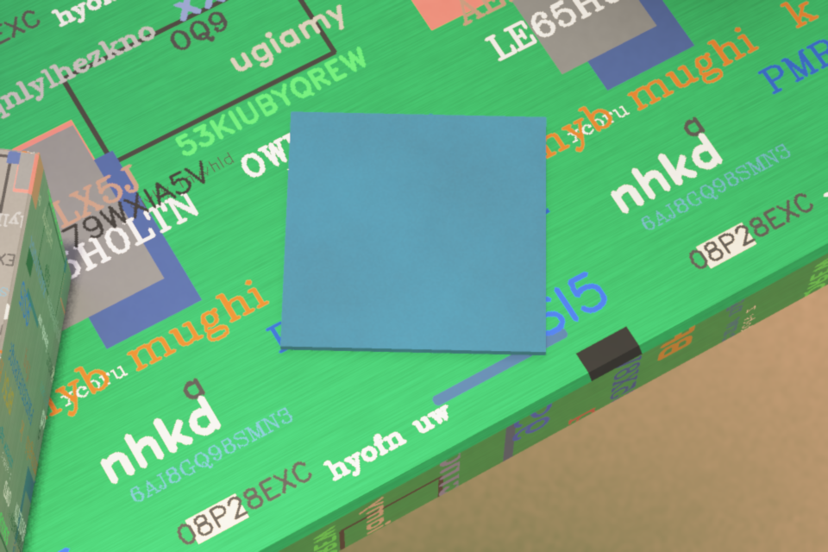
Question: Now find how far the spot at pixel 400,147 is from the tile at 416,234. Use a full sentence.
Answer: A string stretched from the tile at 416,234 to the spot at pixel 400,147 would measure 0.027 metres.

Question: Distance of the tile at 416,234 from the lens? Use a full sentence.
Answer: Measured from the camera, the tile at 416,234 is 0.757 metres away.

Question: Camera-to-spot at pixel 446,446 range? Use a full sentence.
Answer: The estimated depth of the spot at pixel 446,446 from the camera is 0.733 metres.

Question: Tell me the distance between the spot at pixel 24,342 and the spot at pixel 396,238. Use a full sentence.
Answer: The spot at pixel 24,342 and the spot at pixel 396,238 are 0.117 metres apart.

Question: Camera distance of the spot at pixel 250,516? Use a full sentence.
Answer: In camera coordinates, the spot at pixel 250,516 has a depth of 0.724 metres.

